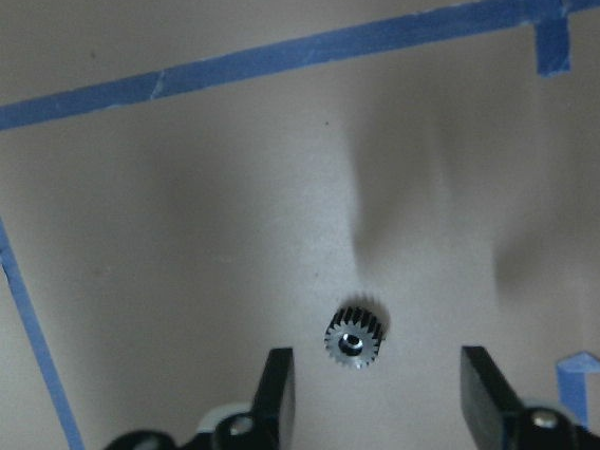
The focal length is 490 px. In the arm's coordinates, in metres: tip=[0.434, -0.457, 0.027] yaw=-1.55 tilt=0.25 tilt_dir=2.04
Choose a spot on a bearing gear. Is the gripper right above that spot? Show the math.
Bearing gear: pixel (356, 342)
Going straight down, the gripper lands at: (390, 323)
Offset right in the picture ≈ -0.013 m
Offset up in the picture ≈ -0.008 m
Picture right, in the arm's axes = (cos(yaw), sin(yaw)) = (cos(-1.55), sin(-1.55)) = (0.021, -1.000)
Picture up, in the arm's axes = (-sin(yaw), cos(yaw)) = (1.000, 0.021)
Move = offset right × picture right + offset up × picture up = -0.013 × (0.021, -1.000) + (-0.008) × (1.000, 0.021) = (-0.008, 0.013) m
Target = tip + move = (0.434, -0.457) + (-0.008, 0.013) = (0.426, -0.444) m
Distance to move = √((-0.008)² + 0.013²) = 0.015 m
Lined up (within 0.02 m)? 0.015 < 0.02, so yes
